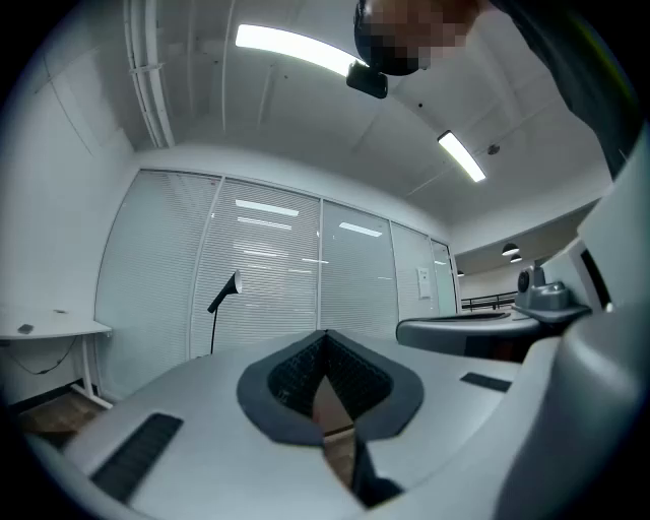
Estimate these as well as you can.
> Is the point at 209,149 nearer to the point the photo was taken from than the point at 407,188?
yes
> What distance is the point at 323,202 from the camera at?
162 cm.
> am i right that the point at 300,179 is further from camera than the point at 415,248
no
